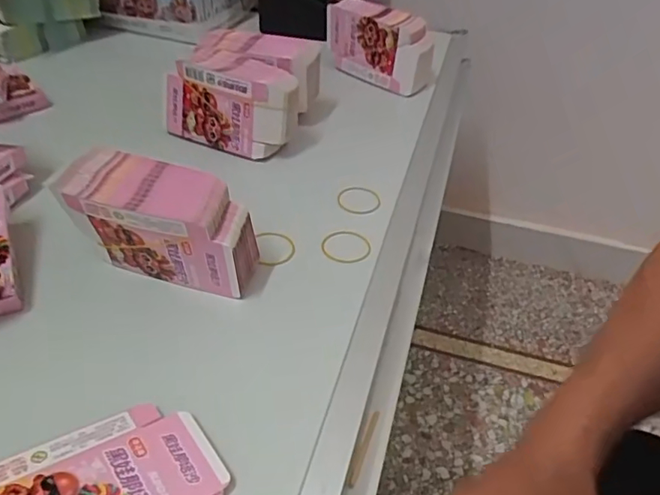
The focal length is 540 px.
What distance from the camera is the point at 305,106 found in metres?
0.653

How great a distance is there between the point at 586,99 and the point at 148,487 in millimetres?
681

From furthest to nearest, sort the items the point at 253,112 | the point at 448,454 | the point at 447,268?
the point at 447,268, the point at 448,454, the point at 253,112

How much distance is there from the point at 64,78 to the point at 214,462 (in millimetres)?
707

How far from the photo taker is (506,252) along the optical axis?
5.259ft

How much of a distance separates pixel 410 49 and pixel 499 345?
834 millimetres

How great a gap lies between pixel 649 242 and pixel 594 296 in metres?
0.219

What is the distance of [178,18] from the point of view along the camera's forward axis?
0.836 metres

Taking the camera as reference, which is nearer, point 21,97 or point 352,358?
point 352,358

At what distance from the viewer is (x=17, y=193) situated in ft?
1.737

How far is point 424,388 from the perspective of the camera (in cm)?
120.2

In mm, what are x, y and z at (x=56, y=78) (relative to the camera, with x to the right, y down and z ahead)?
(-410, -254, 828)

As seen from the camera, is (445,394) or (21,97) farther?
(445,394)

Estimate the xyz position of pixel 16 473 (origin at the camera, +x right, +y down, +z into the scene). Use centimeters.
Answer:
(-17.5, 12.6, 30.9)

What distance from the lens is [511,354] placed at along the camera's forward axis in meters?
1.299

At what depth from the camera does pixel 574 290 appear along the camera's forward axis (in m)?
1.493

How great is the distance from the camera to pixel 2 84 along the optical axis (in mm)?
690

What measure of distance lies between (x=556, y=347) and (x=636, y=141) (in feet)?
2.237

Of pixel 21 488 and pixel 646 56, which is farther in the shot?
pixel 646 56

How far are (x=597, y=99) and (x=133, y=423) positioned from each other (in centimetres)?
67.7

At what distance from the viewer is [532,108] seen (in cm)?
70.6

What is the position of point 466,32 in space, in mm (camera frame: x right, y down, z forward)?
(250, -393, 983)

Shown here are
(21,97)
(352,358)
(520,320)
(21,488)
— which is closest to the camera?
(21,488)
